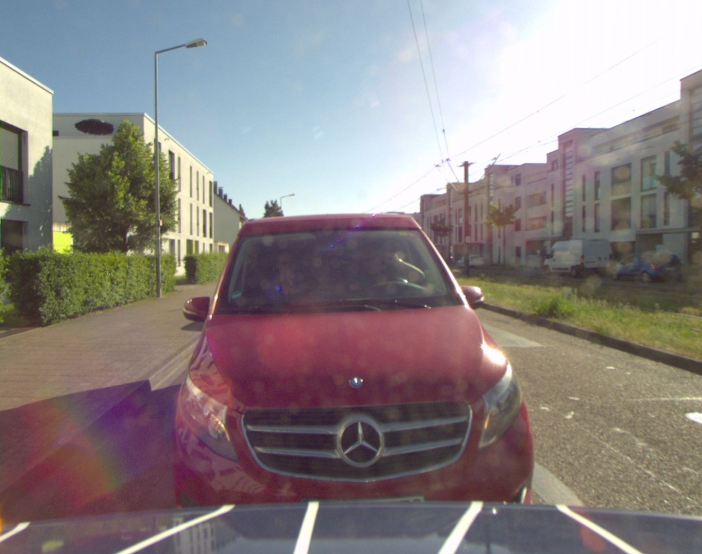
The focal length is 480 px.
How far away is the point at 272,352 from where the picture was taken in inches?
105

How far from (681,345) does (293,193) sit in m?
52.2

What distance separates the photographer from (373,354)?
2.64 metres

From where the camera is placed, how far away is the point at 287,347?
2.67 meters

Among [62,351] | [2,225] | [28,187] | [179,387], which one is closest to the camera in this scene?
[179,387]

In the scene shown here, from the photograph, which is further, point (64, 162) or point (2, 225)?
point (64, 162)

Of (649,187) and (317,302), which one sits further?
(649,187)

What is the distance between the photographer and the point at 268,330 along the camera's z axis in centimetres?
310

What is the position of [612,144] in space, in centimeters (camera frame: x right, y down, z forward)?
(2332, -1206, 4547)

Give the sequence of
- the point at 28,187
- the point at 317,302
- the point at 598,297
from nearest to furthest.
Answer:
the point at 317,302 < the point at 28,187 < the point at 598,297

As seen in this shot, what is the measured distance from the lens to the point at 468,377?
2544 millimetres

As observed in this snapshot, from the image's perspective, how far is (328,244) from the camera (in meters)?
3.65

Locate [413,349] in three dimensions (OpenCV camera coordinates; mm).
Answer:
(330, 405, 2755)

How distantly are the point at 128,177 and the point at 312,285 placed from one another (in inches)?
531

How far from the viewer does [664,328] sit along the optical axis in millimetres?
9839

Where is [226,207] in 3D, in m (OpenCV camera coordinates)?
(-16.32, -8.88, 60.62)

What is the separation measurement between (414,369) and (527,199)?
61868 mm

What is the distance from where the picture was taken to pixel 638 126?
133 feet

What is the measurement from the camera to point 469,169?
30.4m

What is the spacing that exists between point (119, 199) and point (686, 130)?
35.8 m

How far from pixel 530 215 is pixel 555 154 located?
873 centimetres

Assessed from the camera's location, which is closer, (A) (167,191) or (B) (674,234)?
(A) (167,191)

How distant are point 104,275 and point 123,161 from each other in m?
6.45
